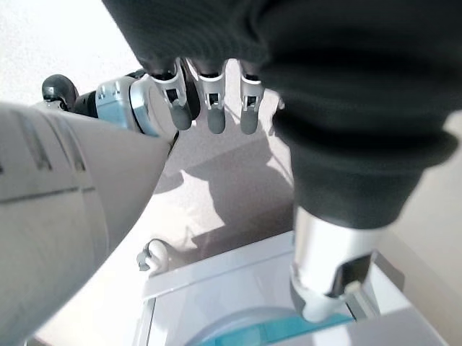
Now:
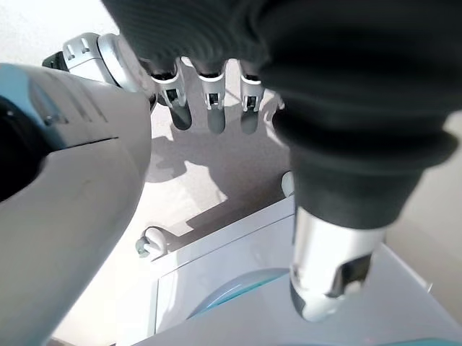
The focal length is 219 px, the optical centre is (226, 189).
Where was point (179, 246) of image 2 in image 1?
[181, 264]
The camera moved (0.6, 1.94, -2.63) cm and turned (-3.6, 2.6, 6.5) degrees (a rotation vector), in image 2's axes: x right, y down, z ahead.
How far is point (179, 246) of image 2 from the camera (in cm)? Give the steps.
In image 1: (181, 264)
Lens distortion: small
Corrected for the turn = (181, 264) rotated by (3.6, -2.6, -6.5) degrees = (180, 255)
Disparity in y = 255 - 246 = 9 px, too small to triangulate
Estimated depth ≈ 83.4 cm
